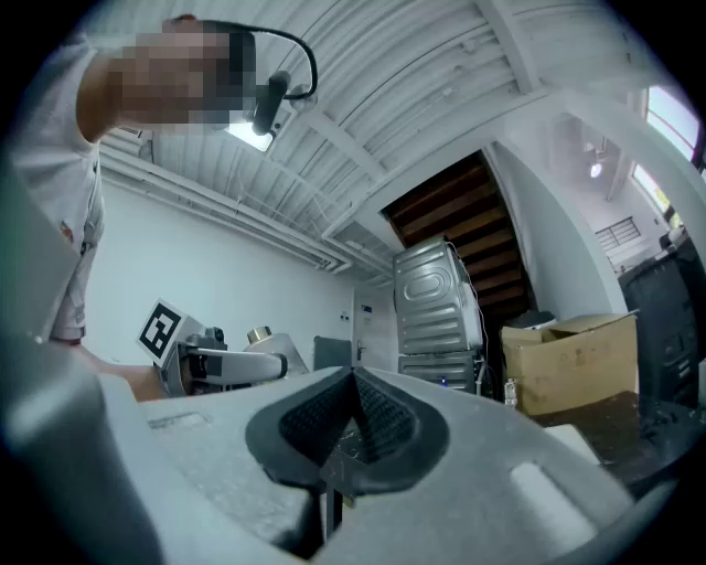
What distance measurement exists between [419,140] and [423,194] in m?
0.58

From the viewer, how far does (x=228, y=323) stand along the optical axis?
1.59 meters

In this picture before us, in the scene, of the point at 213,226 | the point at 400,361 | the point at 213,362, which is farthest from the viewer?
the point at 213,226

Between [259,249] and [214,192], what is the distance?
0.94m

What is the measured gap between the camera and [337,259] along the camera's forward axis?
265.1 cm

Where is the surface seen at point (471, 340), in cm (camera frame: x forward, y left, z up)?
(85.0, -69.8, -35.4)

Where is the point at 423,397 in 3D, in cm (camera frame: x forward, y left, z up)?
(6.1, -3.0, -5.1)

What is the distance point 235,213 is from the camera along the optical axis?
5.442ft

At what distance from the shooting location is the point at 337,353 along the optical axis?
2.29 metres

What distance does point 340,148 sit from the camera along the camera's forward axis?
1.22m

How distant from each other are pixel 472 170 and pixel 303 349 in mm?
2894

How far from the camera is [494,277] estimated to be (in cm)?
184.3

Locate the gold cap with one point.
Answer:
(259, 332)

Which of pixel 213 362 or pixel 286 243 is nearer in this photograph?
pixel 213 362

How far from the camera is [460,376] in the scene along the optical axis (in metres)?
0.79

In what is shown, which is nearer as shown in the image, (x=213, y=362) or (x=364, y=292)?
(x=213, y=362)

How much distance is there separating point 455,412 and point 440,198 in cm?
207.6

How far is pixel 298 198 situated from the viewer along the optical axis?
1.94 meters
